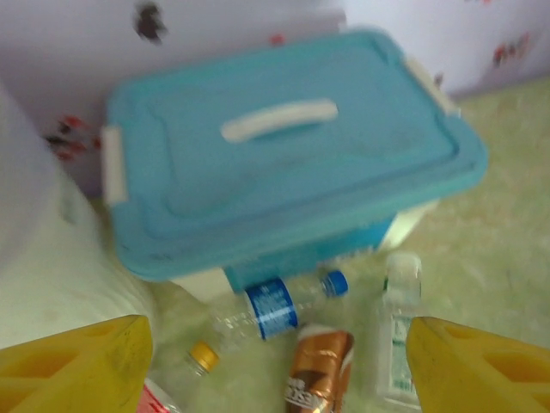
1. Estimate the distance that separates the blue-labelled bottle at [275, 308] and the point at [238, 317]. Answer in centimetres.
around 4.1 cm
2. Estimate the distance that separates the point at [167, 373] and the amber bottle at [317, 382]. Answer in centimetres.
around 16.7 cm
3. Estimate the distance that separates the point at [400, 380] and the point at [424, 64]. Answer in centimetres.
around 46.1 cm
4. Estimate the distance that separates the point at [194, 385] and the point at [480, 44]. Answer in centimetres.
around 64.1 cm
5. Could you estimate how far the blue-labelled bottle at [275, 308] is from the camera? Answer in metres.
around 0.352 m
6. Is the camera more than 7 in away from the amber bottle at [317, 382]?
yes
